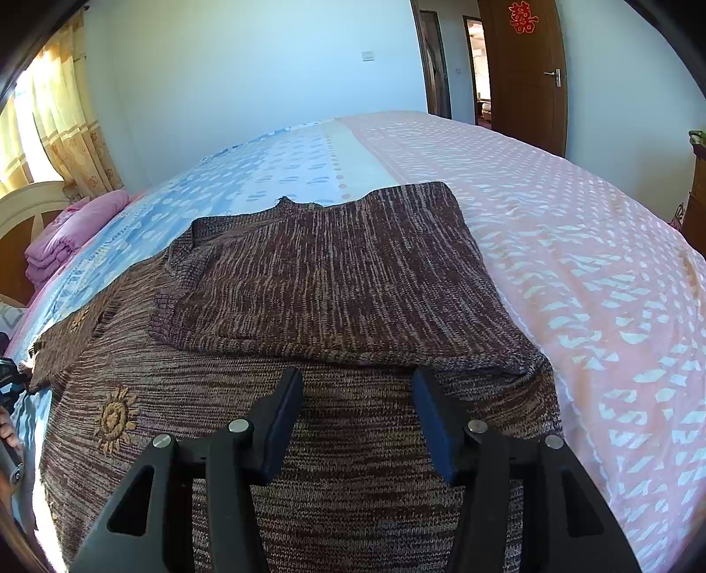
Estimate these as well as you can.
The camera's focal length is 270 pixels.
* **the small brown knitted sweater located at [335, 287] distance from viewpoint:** 16 centimetres
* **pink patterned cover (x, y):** [573, 264]
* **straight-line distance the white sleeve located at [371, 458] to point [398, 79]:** Can't see any white sleeve
